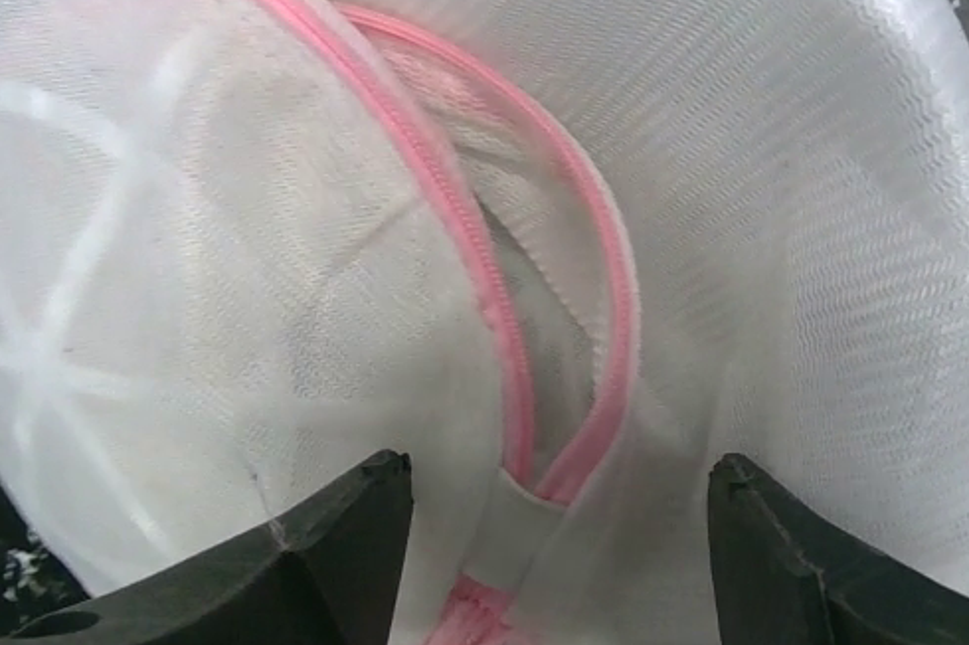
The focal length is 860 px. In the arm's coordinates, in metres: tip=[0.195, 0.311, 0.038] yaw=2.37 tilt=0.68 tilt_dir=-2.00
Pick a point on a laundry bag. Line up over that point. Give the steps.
Laundry bag: at (495, 179)
Spot straight below the gripper: (553, 472)
Error right in the picture ≈ -0.008 m
Error up in the picture ≈ 0.050 m
Picture right, in the arm's axes = (cos(yaw), sin(yaw)) = (cos(2.37), sin(2.37)) = (-0.717, 0.697)
Picture up, in the arm's axes = (-sin(yaw), cos(yaw)) = (-0.697, -0.717)
Move = error right × picture right + error up × picture up = -0.008 × (-0.717, 0.697) + 0.050 × (-0.697, -0.717) = (-0.029, -0.041) m
Goal = tip + move = (0.195, 0.311) + (-0.029, -0.041) = (0.166, 0.270) m
Distance to move = √((-0.029)² + (-0.041)²) = 0.050 m
Lined up before the move (within 0.02 m)? 0.050 ≥ 0.02, so no
